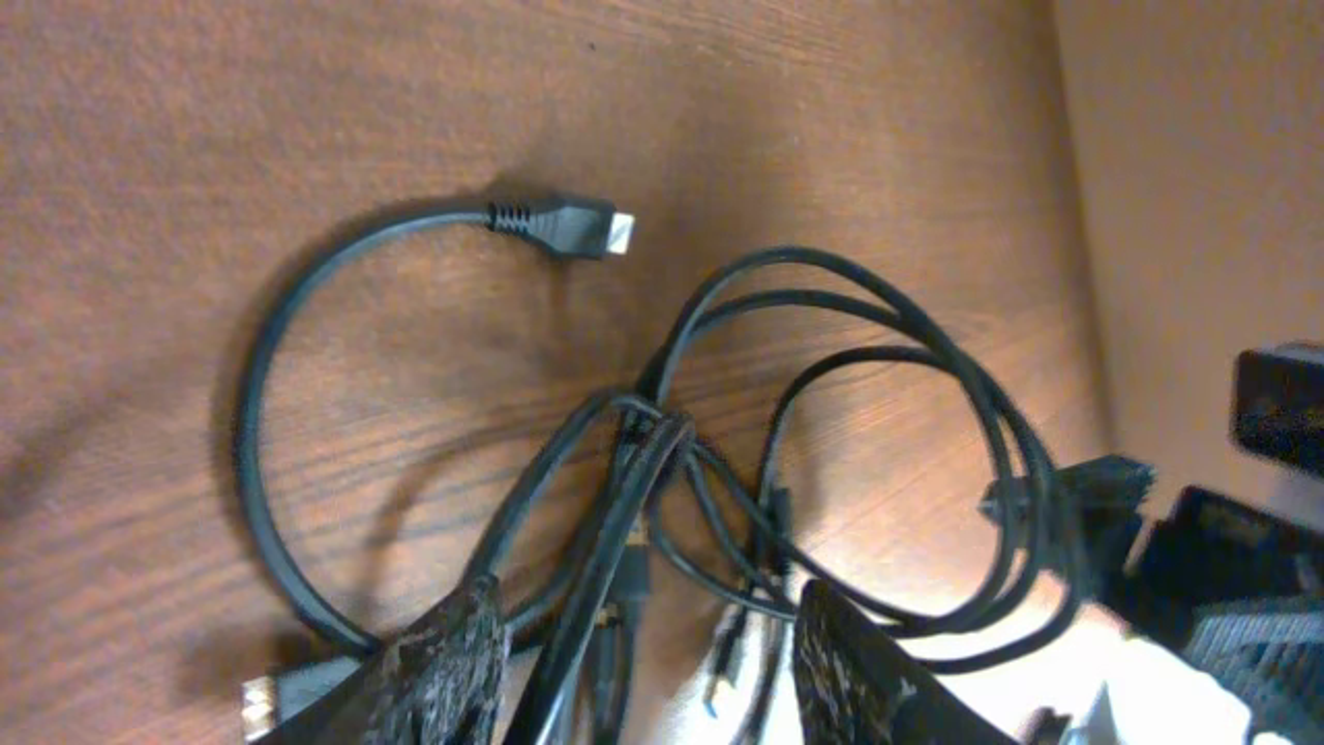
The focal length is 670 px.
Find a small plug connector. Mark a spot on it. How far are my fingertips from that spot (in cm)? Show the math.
Where the fingertips would meet: at (656, 612), depth ≈ 9.5 cm
Small plug connector: at (576, 226), depth ≈ 23.0 cm
Forward = object depth − fingertip depth = 23.0 − 9.5 = 13.5 cm
Right of the fingertips ≈ -2.9 cm
Down from the fingertips ≈ -8.4 cm
Straight-line distance = √(forward² + right² + down²) = √(13.5² + (-2.9)² + (-8.4)²) = 16.2 cm
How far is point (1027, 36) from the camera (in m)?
0.666
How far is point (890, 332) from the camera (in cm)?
40.6
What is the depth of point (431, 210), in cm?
20.2
